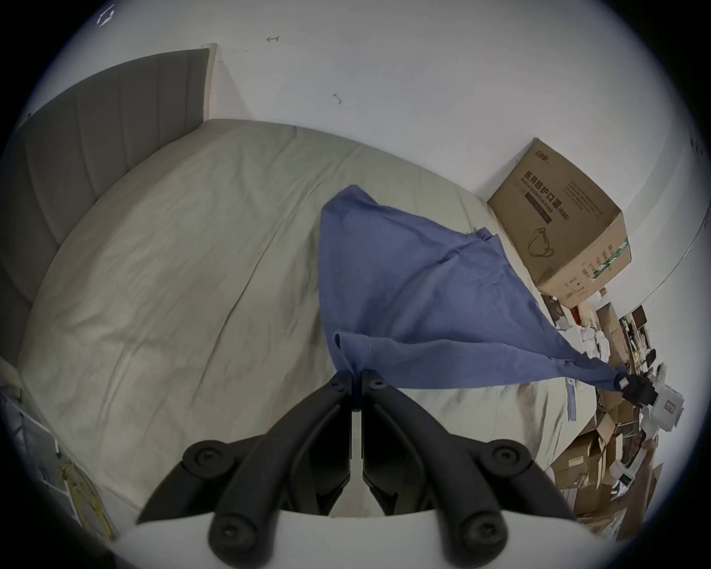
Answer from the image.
What's the depth to the point at (358, 124)? Report lengths in millimeters. Return JSON.
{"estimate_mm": 732}
Do you think the point at (189, 293) or the point at (327, 212) is closer to the camera? Return JSON.
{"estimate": "point at (189, 293)"}
In the actual world, the point at (285, 134) is how far from the point at (275, 127)? Report lengths in millimeters. Return JSON.
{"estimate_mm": 96}
